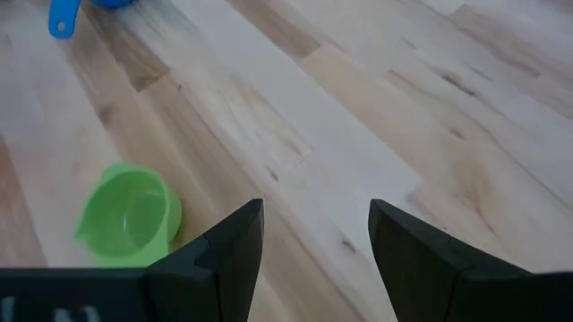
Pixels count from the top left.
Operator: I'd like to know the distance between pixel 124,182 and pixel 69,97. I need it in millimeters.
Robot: 157 mm.
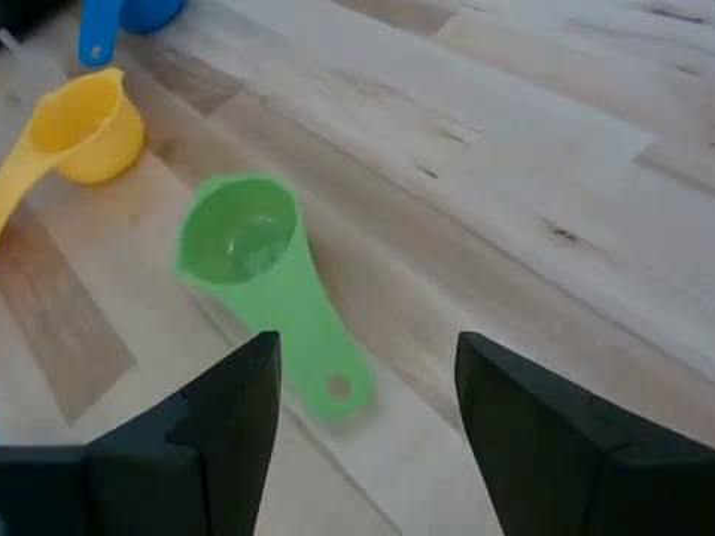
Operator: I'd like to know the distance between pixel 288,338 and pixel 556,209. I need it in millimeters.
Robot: 144 mm.
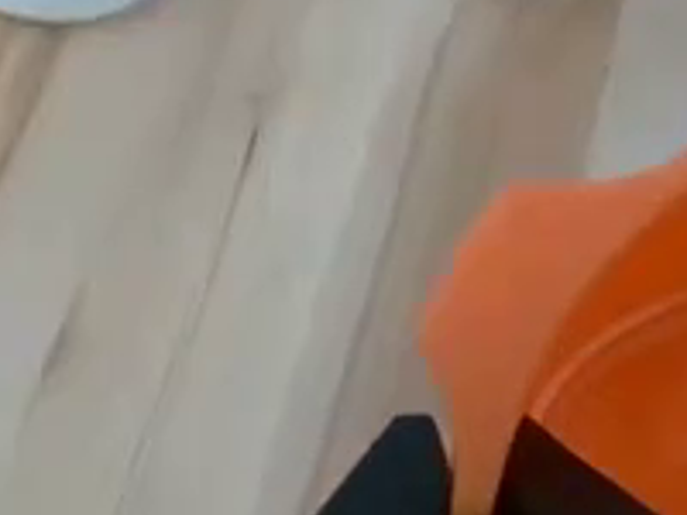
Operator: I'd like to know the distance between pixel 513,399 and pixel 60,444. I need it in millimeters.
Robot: 126 mm.
